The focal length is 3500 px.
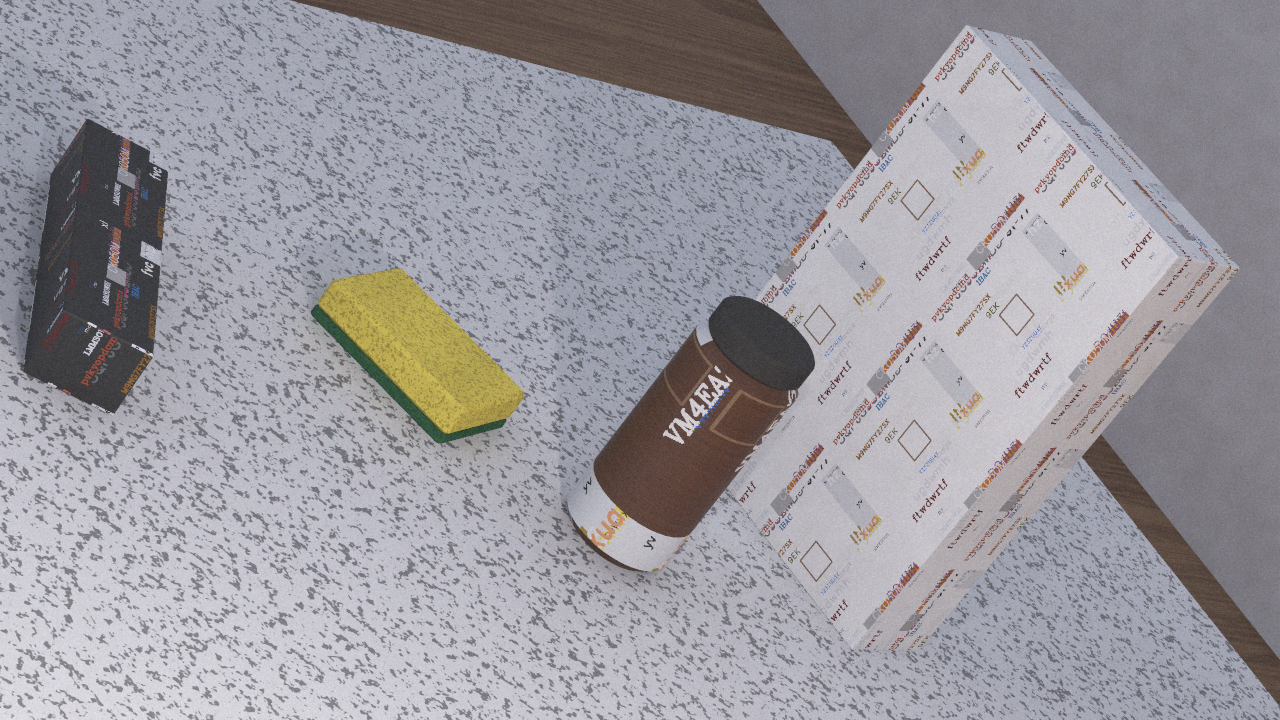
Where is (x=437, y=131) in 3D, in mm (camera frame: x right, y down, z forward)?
(-118, -133, 2044)

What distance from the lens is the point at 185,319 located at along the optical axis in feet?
5.57

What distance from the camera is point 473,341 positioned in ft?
5.92

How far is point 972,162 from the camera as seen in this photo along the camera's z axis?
1812 mm

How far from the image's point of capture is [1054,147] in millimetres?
1780

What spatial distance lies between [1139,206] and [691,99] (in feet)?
9.38

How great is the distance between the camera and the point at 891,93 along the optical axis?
191.24 inches

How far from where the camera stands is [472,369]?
1.78 metres

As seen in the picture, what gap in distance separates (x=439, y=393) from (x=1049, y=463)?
1.055 feet

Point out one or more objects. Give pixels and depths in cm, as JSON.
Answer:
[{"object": "sponge", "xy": [418, 354], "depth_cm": 175.6}, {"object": "box", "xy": [965, 336], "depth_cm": 180.7}]

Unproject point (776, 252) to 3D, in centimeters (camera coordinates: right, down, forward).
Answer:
(8.6, -6.8, 220.6)

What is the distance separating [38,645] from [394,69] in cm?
72.4

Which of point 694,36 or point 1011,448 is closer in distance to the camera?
point 1011,448

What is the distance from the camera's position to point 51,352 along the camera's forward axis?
5.145 ft

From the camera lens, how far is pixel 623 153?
218.4 centimetres

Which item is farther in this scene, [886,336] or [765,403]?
[886,336]

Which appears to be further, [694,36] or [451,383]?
[694,36]

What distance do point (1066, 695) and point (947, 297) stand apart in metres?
0.27
